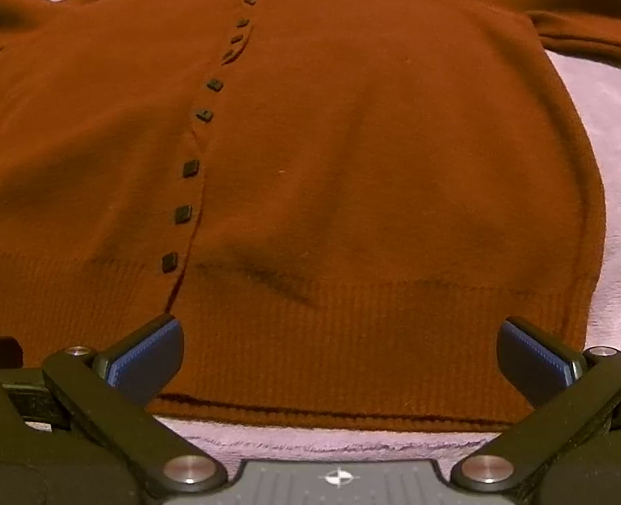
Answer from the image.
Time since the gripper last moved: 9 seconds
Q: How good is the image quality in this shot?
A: It is reasonably clear but a little soft and grainy.
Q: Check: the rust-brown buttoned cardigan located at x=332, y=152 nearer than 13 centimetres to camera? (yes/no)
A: no
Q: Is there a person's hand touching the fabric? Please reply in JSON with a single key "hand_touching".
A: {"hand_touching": false}
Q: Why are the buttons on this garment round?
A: They aren't round; they look square.
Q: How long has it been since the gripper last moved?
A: 9 seconds
